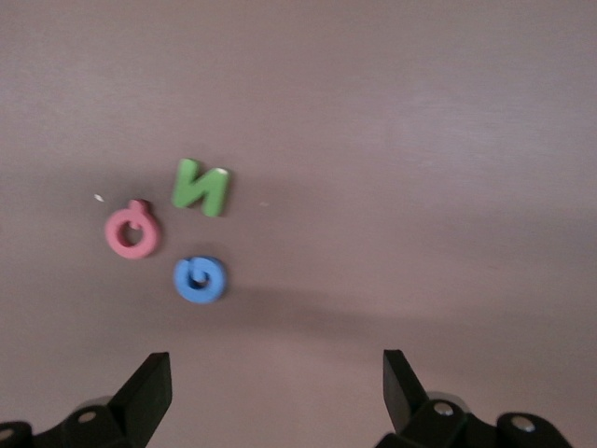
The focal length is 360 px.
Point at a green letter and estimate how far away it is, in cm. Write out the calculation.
Pixel: (191, 187)
Edge pixels: (176, 181), (224, 194)
Apparent span = √((224 − 176)² + (194 − 181)²) = 50 px
Actual span ≈ 3.1 cm
Depth = focal length × actual span ÷ apparent span = 360 × 3.1 ÷ 50 = 22.3 cm
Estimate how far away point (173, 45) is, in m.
0.218
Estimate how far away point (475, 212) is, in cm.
22.9
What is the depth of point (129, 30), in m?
0.217
